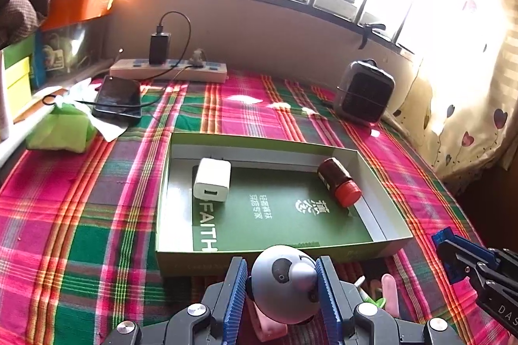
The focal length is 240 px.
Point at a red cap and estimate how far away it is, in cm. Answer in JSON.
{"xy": [349, 194], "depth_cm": 26.1}
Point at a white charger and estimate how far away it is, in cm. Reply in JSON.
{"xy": [212, 180], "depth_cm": 21.7}
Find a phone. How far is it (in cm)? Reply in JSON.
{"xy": [118, 96], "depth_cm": 28.2}
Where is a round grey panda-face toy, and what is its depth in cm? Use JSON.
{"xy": [286, 290], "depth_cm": 11.1}
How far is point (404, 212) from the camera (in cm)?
31.8
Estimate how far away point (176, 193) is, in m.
0.22
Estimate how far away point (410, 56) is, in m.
0.59
